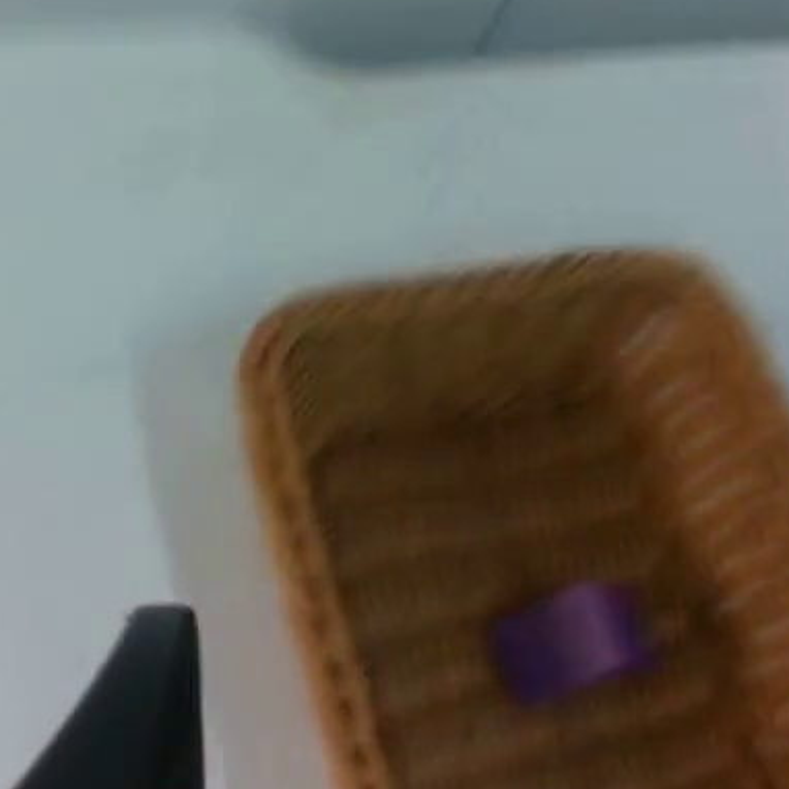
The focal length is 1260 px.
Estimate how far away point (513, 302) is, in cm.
46.2
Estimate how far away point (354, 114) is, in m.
0.557
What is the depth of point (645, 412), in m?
0.506
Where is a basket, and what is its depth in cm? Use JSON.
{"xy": [531, 523], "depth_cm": 48.3}
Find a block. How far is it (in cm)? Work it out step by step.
Pixel: (569, 641)
Endpoints: (500, 667), (639, 614)
Size in pixels = sqrt((639 - 500)^2 + (667 - 614)^2) = 149 px
Real size ≈ 5.4 cm
Distance from the camera = focal length * real size / size in pixels = 1260 * 5.4 / 149 = 45.7 cm
